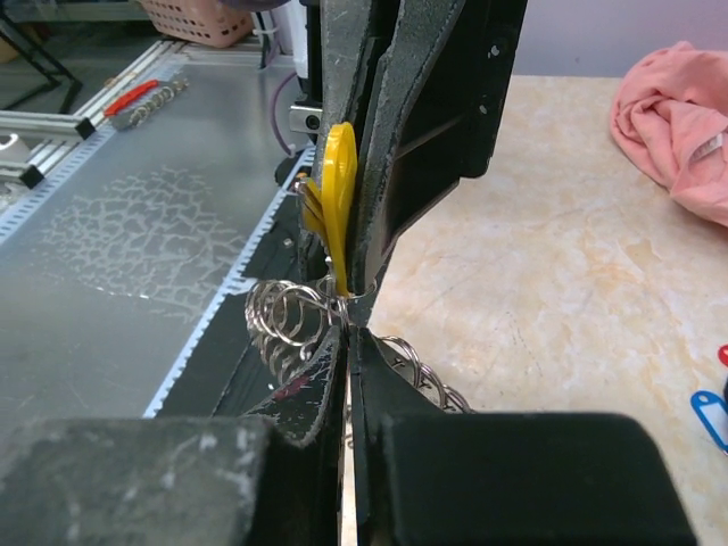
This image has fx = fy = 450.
What lateral offset separates the yellow tag at (339, 156) from the gripper's fingertips?
0.001 m to the left
i need the depth for the yellow tag at (339, 156)
Options: 0.086 m | 0.040 m
0.086 m
